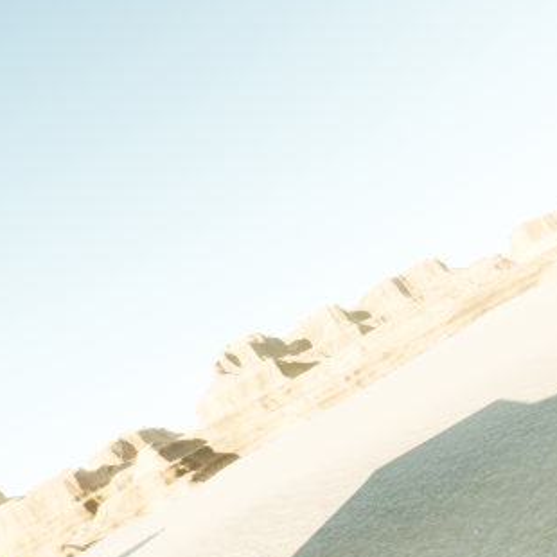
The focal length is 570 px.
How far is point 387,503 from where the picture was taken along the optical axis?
1823 centimetres

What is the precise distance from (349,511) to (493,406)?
8.37 meters

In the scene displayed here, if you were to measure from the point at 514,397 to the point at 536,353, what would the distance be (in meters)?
9.82

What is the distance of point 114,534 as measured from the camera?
7686 cm

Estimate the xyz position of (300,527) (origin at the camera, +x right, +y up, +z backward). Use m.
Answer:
(0.92, -10.18, -22.07)

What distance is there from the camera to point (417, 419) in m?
32.2

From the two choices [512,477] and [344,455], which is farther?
[344,455]

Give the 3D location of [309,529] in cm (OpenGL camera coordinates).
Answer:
(121, -975, -2093)

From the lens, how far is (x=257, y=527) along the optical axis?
27.3m

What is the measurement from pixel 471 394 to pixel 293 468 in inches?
706

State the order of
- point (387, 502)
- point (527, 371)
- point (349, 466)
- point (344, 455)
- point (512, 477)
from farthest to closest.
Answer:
point (344, 455) > point (349, 466) > point (527, 371) > point (387, 502) > point (512, 477)

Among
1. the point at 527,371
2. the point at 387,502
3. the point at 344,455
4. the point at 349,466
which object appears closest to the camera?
the point at 387,502

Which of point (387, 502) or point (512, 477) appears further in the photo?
point (387, 502)

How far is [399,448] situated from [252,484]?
81.4 ft

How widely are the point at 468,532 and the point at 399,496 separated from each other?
6425 millimetres

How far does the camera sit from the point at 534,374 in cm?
2568

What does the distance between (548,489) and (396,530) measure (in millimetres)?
4923

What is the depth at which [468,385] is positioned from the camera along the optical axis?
112 feet

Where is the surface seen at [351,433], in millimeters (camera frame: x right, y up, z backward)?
(5836, -12476, -43707)

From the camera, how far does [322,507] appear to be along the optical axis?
2341cm

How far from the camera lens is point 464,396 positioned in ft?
102

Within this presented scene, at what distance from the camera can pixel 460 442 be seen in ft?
68.1
